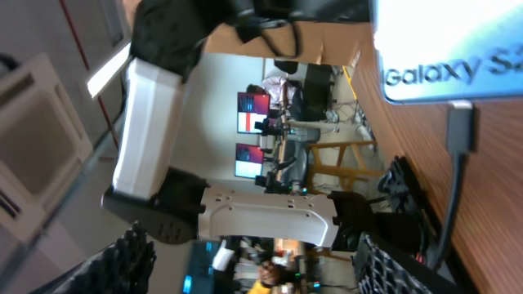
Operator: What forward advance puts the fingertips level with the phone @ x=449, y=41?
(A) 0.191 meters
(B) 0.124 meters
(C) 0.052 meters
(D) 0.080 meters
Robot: C
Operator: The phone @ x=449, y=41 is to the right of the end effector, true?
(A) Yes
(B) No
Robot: A
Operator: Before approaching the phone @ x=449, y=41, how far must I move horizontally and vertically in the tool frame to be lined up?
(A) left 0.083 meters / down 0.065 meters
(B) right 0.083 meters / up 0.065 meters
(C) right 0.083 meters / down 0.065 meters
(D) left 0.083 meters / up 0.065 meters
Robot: B
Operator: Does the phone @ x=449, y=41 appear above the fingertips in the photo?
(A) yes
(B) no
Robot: A
